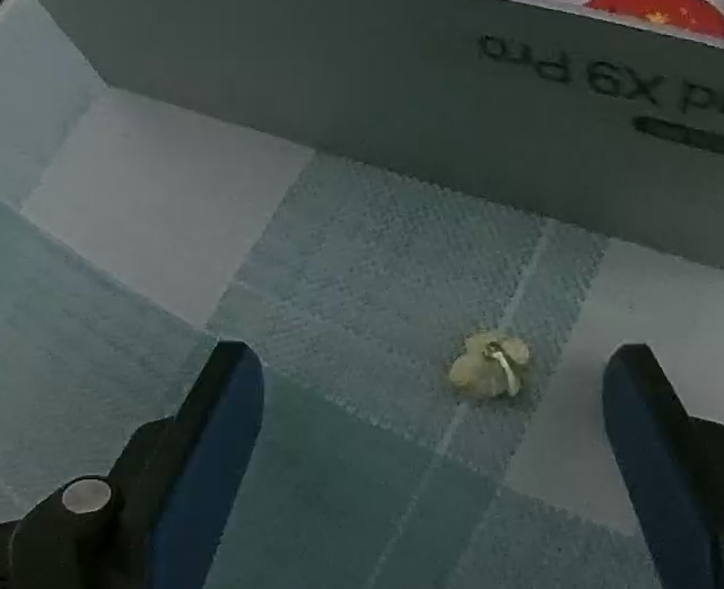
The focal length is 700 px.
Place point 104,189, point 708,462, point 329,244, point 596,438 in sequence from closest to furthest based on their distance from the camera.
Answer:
point 708,462 → point 596,438 → point 329,244 → point 104,189

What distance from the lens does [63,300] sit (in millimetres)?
164

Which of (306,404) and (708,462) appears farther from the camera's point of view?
(306,404)

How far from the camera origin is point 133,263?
16.2cm

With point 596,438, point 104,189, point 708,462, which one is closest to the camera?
point 708,462

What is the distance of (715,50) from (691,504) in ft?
0.184

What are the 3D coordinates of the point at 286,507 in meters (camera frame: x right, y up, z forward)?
(-0.015, -0.042, 0.133)

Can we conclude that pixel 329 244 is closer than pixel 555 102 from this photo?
No

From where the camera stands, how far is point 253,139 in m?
0.165

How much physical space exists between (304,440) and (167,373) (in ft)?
0.117

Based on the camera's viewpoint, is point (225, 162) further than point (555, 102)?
Yes

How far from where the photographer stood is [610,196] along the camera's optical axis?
118 millimetres

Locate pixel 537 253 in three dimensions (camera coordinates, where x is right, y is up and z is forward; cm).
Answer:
(3.5, 0.8, 13.7)

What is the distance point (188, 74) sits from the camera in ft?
0.503

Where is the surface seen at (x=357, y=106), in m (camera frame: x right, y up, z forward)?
(-0.001, 0.036, 0.131)

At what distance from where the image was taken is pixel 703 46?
74 mm

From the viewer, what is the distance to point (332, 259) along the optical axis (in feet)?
0.488

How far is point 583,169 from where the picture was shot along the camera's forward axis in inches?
4.48

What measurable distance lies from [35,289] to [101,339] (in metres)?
0.028

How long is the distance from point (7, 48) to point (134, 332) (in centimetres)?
12.5

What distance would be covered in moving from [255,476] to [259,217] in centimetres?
5.8

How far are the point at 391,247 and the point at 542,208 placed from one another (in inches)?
1.28

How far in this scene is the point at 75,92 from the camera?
0.189m
